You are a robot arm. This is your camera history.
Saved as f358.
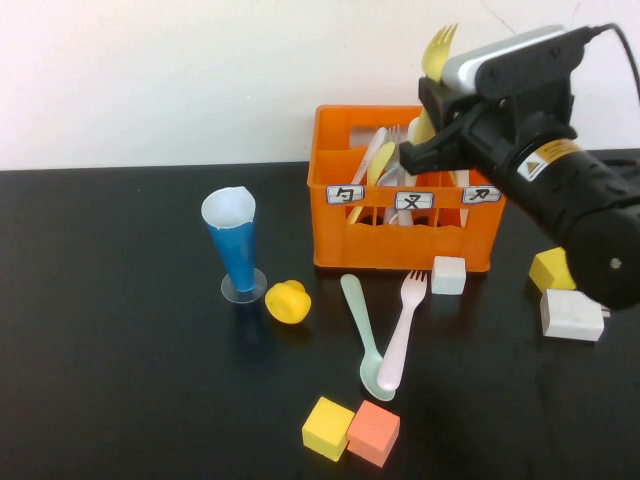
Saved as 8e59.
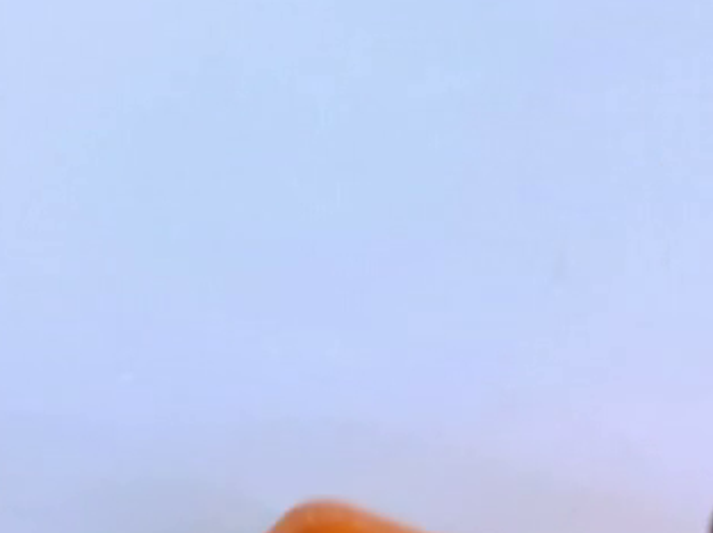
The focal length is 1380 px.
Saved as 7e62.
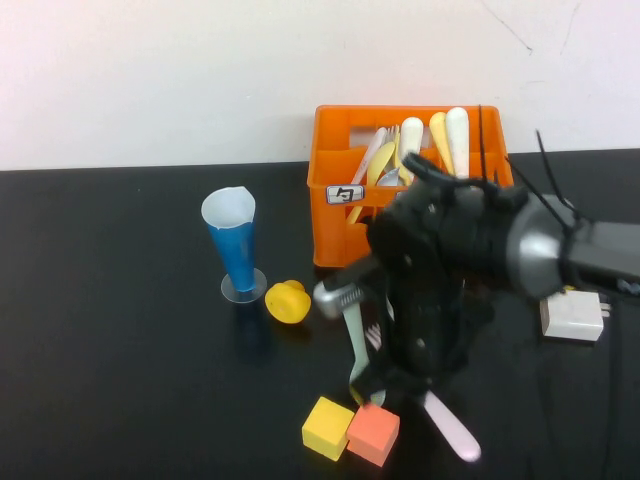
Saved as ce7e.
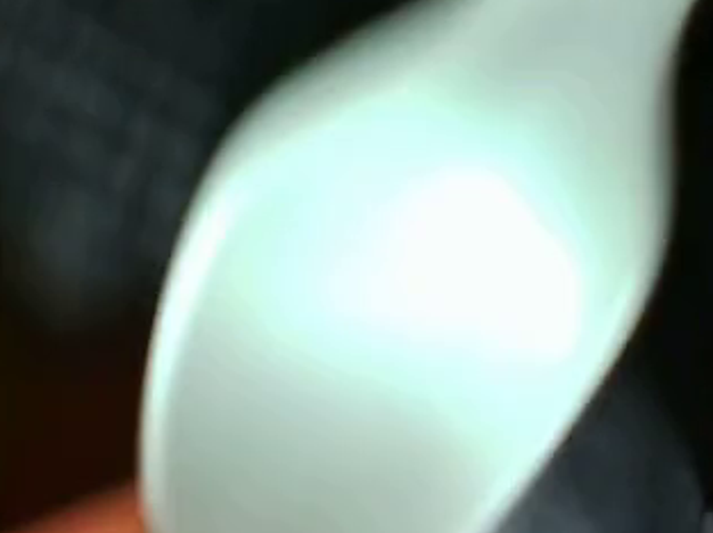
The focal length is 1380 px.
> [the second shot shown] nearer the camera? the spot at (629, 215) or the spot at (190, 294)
Going with the spot at (629, 215).
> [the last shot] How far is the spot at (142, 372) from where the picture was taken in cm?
I'd estimate 11 centimetres.
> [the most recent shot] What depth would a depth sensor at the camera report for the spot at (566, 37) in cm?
Its depth is about 10 centimetres.
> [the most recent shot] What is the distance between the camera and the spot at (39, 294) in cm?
About 11 centimetres from the camera.
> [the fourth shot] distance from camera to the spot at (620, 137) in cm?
10 centimetres or so.
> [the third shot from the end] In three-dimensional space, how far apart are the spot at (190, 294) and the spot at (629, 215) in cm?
13 centimetres
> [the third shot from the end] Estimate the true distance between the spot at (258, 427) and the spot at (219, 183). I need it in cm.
The distance is about 7 centimetres.
